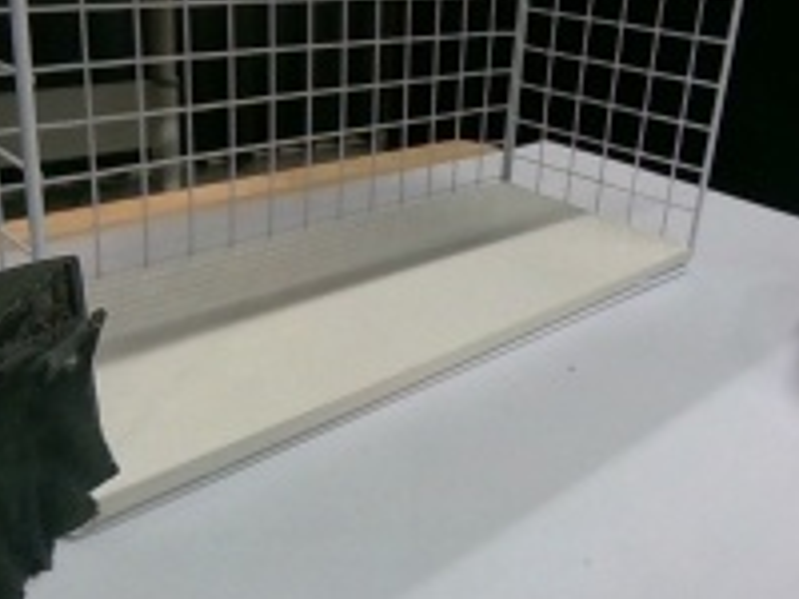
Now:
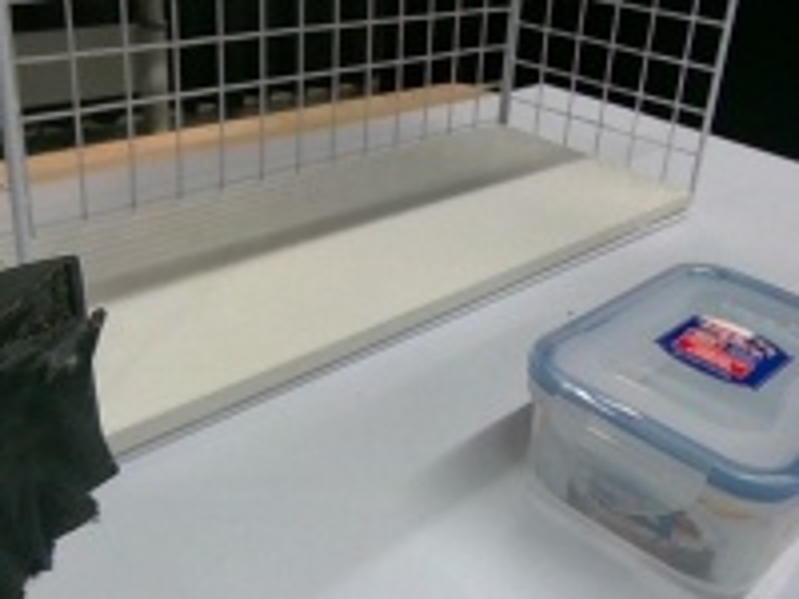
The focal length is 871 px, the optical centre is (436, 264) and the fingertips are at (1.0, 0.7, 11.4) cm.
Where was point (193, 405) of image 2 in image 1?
[203, 460]
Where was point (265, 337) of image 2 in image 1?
[274, 392]
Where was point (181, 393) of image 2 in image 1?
[190, 448]
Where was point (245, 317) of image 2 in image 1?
[254, 372]
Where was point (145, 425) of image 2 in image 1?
[158, 478]
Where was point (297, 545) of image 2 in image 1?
[311, 591]
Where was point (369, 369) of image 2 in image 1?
[377, 422]
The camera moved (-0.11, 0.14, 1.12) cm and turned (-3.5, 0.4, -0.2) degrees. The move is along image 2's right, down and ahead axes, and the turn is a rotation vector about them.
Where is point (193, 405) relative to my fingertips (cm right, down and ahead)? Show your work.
Same point in image 1: (203, 460)
Lens distortion: small
With the camera's turn undone = (203, 460) rotated by (3.5, -0.4, 0.2) degrees = (199, 404)
Shift in x = 199 - 193 = 6 px, too small to triangulate
Depth: about 30.1 cm
Right of the camera = (x - centre x) * depth / focal length = (193 - 436) * 30.1 / 871 = -8.4 cm
Down from the camera = (y - centre y) * depth / focal length = (405 - 264) * 30.1 / 871 = 4.9 cm
From the fingertips = (right, down, depth) - fingertips = (-8.4, 4.9, 30.1) - (1.0, 0.7, 11.4) = (-9.4, 4.2, 18.7) cm
Would closing now pinch that exact spot? no
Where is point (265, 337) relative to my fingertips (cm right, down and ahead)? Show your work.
Same point in image 1: (274, 392)
Lens distortion: small
With the camera's turn undone = (274, 392) rotated by (3.5, -0.4, 0.2) degrees = (269, 338)
Shift in x = 269 - 265 = 4 px, too small to triangulate
Depth: about 34.1 cm
Right of the camera = (x - centre x) * depth / focal length = (265 - 436) * 34.1 / 871 = -6.7 cm
Down from the camera = (y - centre y) * depth / focal length = (337 - 264) * 34.1 / 871 = 2.9 cm
From the fingertips = (right, down, depth) - fingertips = (-6.7, 2.9, 34.1) - (1.0, 0.7, 11.4) = (-7.7, 2.2, 22.7) cm
Would closing now pinch that exact spot? no
